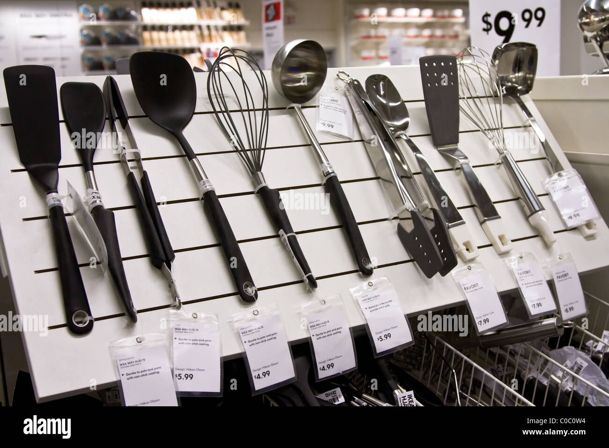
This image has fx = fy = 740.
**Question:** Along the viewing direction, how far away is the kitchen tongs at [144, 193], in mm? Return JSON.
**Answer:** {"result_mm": 854}

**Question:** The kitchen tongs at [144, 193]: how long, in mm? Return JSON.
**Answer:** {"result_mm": 272}

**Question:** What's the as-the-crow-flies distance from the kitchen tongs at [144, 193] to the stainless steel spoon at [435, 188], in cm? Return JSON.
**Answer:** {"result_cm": 37.9}

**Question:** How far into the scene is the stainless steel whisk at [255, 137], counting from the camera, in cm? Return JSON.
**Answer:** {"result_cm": 95.8}

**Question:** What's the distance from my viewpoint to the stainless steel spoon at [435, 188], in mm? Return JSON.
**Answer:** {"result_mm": 980}

